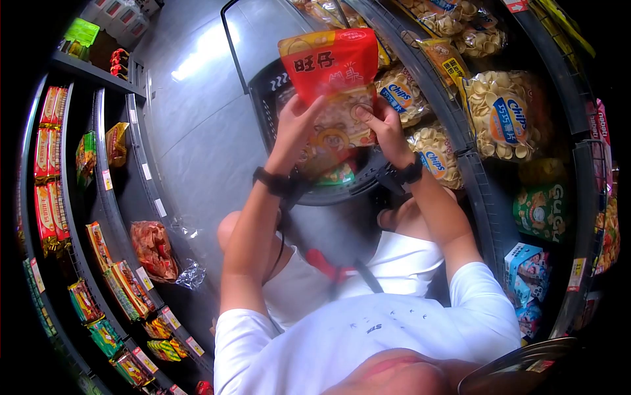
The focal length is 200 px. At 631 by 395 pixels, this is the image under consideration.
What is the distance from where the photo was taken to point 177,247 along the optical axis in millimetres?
748

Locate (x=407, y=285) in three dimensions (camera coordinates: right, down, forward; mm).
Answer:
(215, 224, 470)

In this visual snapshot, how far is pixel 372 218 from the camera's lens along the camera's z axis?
0.92 m

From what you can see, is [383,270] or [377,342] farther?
[383,270]

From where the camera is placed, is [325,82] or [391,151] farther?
[391,151]

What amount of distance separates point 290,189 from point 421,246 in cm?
35.0

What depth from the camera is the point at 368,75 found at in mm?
293

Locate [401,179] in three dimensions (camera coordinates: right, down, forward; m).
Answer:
(0.151, -0.043, 0.383)

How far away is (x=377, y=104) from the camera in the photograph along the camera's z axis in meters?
0.34

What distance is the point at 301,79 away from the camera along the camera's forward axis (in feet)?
1.02

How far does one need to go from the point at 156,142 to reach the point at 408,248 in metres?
1.36

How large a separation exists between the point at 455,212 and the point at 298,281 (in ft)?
1.32

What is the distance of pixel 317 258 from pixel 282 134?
2.335 feet

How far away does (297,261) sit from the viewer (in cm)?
52.1

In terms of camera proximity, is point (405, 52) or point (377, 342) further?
point (405, 52)

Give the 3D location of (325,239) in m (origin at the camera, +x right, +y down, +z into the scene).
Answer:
(0.000, 0.181, 0.939)

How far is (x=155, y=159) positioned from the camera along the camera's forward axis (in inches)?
33.49

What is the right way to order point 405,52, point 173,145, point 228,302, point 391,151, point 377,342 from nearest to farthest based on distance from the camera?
1. point 377,342
2. point 228,302
3. point 391,151
4. point 405,52
5. point 173,145

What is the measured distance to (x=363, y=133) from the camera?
37.7 cm

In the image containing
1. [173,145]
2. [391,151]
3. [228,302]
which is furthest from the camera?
[173,145]

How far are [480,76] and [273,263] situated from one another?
645mm

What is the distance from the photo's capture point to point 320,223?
95.1cm

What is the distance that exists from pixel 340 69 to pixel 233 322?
0.44 metres
